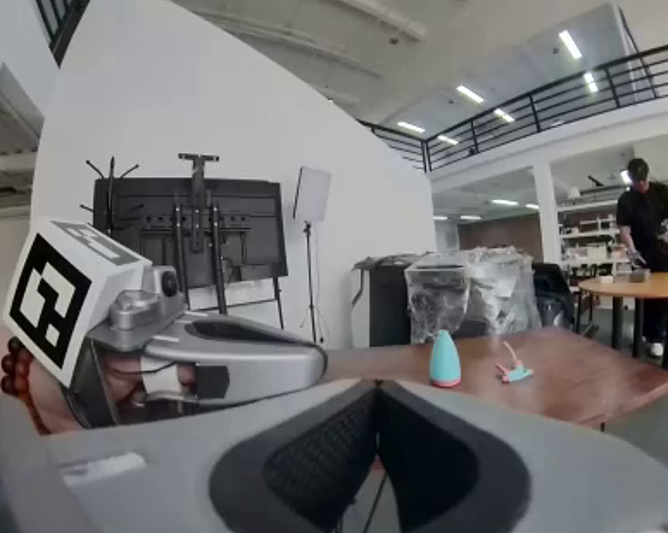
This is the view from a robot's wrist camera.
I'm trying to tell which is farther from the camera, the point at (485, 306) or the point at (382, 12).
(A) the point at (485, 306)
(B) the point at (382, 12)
B
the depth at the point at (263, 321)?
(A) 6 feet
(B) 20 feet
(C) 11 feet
A
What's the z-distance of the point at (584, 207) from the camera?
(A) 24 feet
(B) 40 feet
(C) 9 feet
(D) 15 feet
C
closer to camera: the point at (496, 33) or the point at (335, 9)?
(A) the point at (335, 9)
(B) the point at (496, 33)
B
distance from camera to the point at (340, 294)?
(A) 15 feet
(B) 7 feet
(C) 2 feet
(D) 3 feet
B
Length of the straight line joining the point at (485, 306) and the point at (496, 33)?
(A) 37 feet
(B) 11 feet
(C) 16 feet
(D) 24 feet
C
